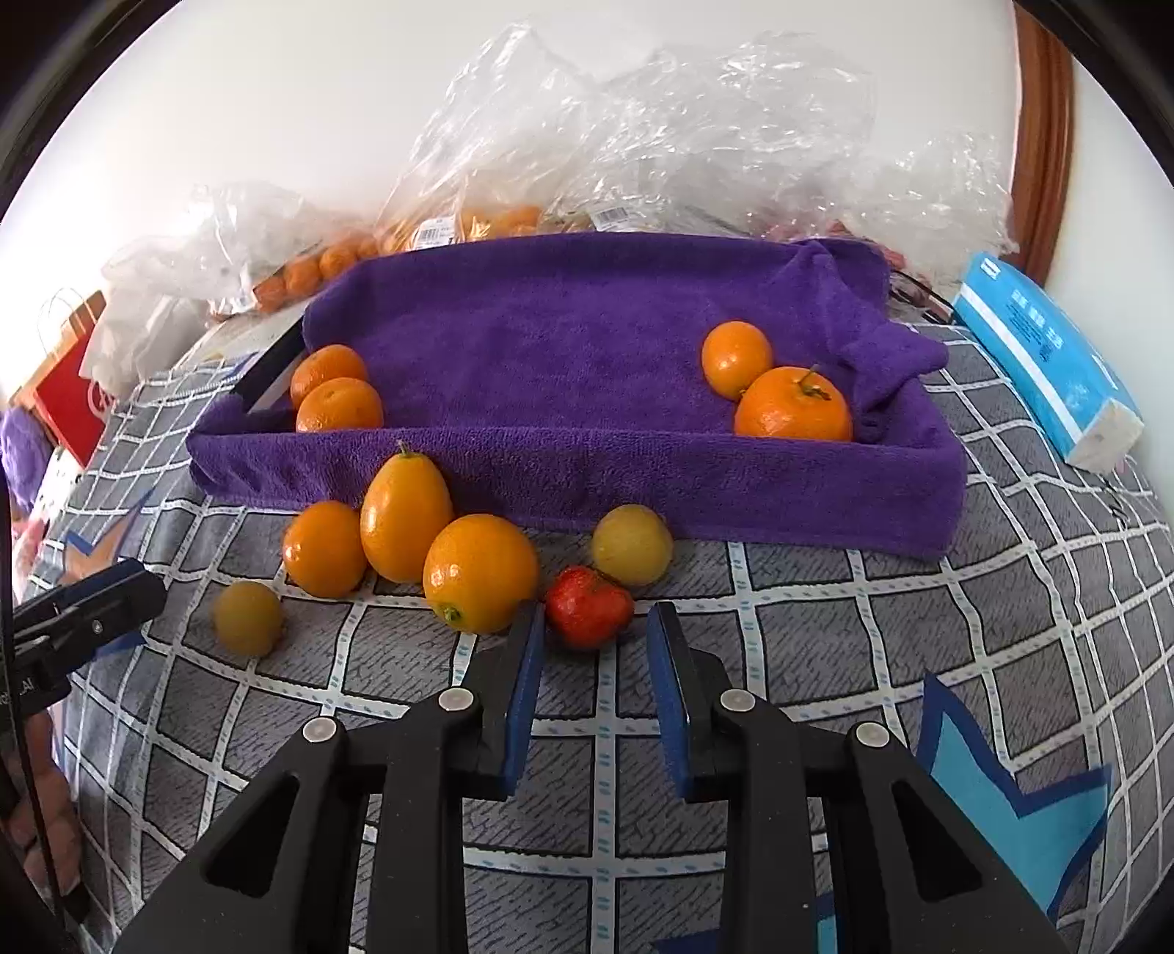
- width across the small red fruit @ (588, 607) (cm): 2.2
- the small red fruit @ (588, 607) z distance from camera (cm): 11.3
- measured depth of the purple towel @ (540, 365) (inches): 8.4
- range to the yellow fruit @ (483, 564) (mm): 115
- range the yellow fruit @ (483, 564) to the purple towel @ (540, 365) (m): 0.127
